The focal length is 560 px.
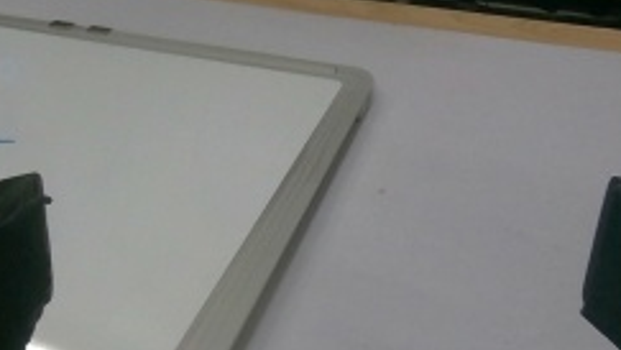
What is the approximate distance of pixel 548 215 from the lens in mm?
249

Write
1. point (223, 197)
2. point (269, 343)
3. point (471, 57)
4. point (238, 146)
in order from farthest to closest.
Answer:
point (471, 57) > point (238, 146) > point (223, 197) > point (269, 343)

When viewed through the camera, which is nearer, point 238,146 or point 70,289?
point 70,289

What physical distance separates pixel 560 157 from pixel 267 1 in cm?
31.3

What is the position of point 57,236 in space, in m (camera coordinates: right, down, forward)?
(-0.105, 0.026, 0.222)

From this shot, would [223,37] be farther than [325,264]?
Yes

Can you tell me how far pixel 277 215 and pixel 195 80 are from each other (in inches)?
5.23

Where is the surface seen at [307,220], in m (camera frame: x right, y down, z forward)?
(-0.002, 0.020, 0.242)

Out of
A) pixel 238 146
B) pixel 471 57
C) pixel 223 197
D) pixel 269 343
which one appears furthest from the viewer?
pixel 471 57

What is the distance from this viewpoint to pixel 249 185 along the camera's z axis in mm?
251

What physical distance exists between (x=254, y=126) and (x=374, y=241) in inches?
3.77

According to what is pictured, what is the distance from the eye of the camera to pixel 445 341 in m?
0.20

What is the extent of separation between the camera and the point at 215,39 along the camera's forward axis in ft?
1.29

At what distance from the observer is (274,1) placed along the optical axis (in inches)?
19.94

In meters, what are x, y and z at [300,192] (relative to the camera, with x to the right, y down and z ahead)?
(-0.005, 0.008, 0.243)

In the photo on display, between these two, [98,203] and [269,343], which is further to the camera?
[98,203]

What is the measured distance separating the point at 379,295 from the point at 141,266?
0.299ft

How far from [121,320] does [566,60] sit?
1.053 feet

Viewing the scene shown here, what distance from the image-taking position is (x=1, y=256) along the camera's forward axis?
2.71 inches

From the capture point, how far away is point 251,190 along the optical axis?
0.25 m

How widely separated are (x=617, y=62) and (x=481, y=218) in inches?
7.82

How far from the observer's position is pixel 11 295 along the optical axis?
0.235 ft

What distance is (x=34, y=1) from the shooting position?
0.46 m
